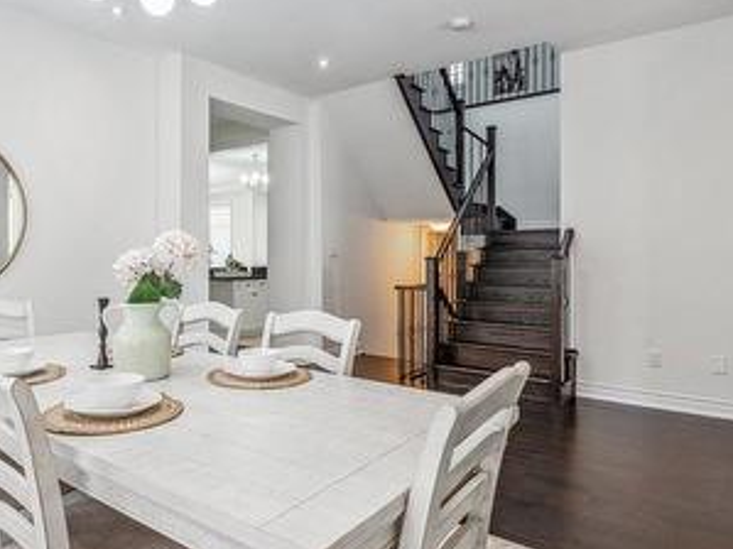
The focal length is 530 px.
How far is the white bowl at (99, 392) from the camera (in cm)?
137.3
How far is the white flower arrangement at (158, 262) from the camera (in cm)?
175.8
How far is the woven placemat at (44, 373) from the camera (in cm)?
185.4
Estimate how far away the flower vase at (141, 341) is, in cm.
177.1
